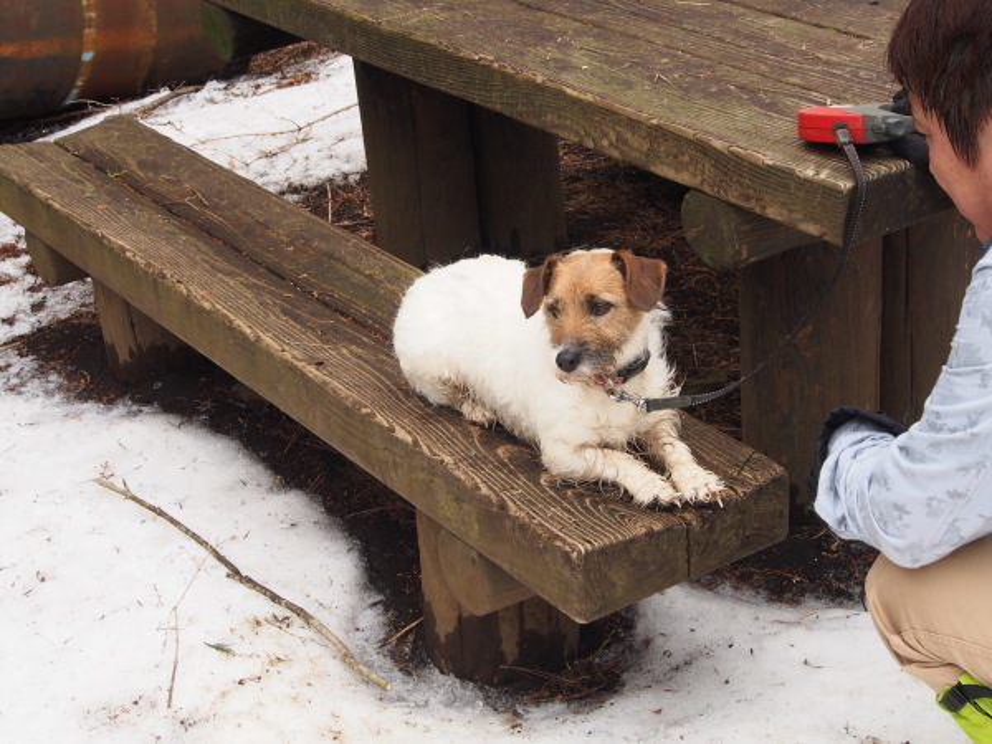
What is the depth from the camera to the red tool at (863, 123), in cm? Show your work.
Edges: (796, 126), (914, 122)
Real span parallel to the image plane ≈ 27.2 cm
Span in the image = √((914 − 796)² + (126 − 122)²) = 118 px
Focal length ≈ 1360 px
Distance from the camera = focal length × real span / span in the image = 1360 × 27.2 / 118 = 313.5 cm
